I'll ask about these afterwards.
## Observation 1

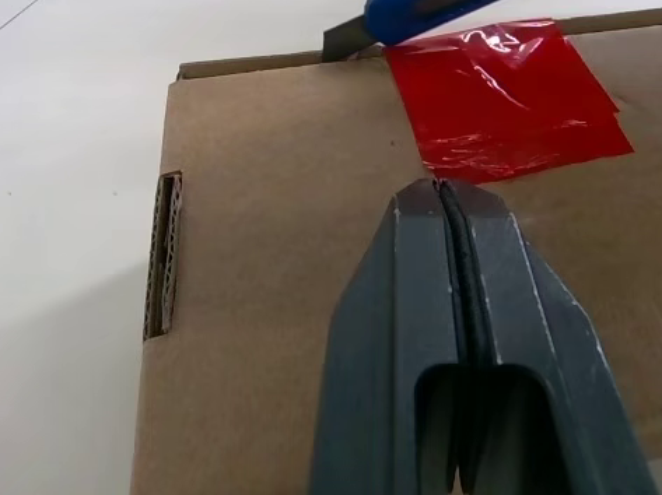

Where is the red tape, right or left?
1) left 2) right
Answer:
2)
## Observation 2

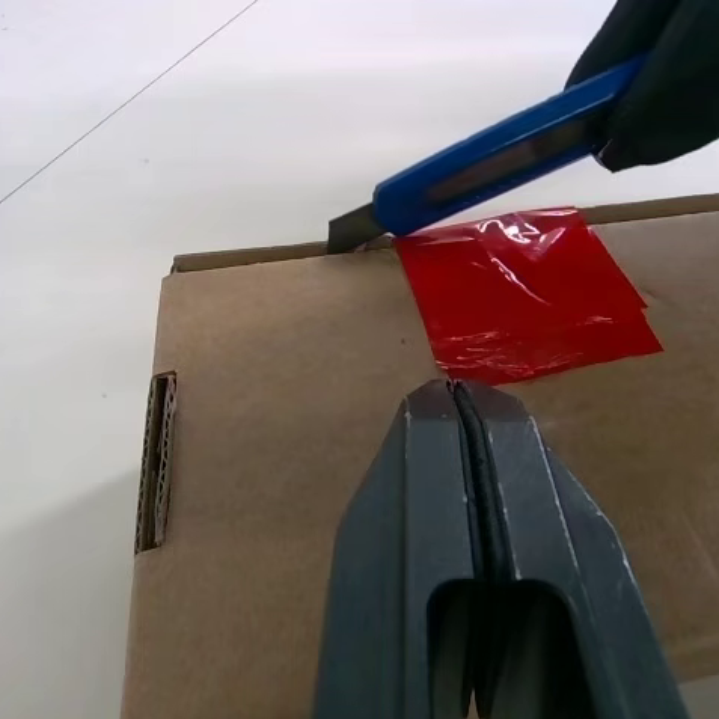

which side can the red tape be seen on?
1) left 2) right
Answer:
2)
